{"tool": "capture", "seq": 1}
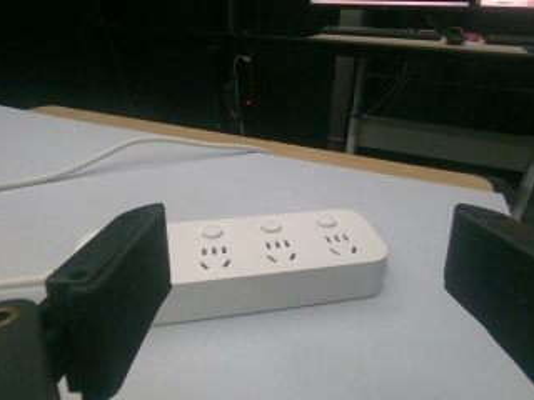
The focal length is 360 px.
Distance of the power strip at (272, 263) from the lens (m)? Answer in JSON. {"result_m": 0.225}
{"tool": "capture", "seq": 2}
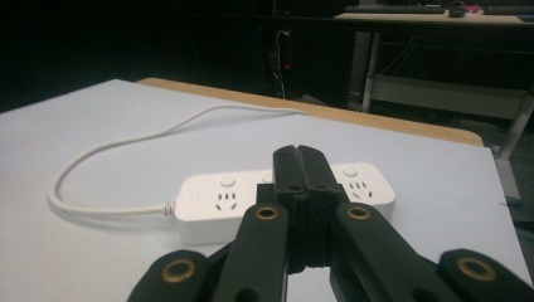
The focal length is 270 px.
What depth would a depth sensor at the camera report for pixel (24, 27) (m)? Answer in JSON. {"result_m": 0.757}
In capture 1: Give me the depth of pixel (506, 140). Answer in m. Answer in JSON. {"result_m": 1.624}
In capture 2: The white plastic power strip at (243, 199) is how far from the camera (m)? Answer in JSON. {"result_m": 0.254}
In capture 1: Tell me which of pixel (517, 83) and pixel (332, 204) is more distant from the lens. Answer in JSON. {"result": "pixel (517, 83)"}
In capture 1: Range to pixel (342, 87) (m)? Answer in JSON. {"result_m": 1.964}
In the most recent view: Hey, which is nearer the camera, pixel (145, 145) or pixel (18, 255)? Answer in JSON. {"result": "pixel (18, 255)"}
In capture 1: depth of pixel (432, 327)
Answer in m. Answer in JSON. {"result_m": 0.222}
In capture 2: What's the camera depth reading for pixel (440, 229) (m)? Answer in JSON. {"result_m": 0.253}
